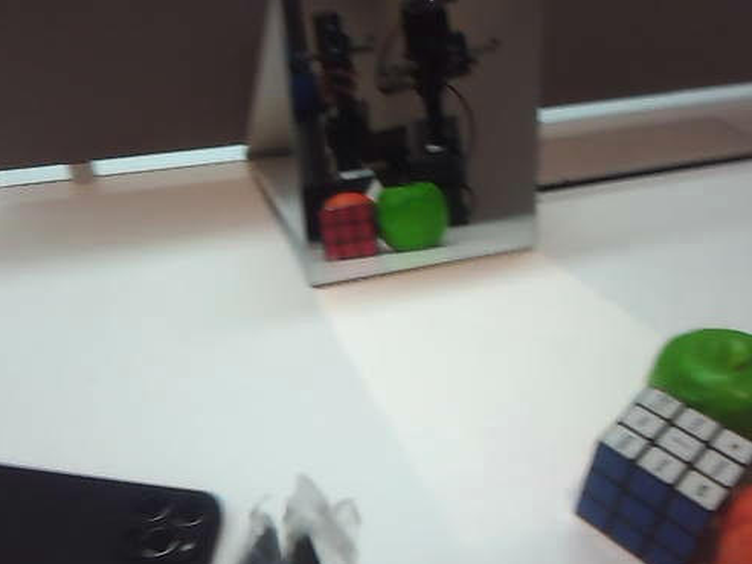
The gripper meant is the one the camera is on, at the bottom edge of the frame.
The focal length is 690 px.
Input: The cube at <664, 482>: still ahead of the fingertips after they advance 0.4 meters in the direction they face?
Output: no
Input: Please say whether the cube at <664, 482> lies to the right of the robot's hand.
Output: yes
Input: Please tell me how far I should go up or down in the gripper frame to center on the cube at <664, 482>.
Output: 0.157 meters down
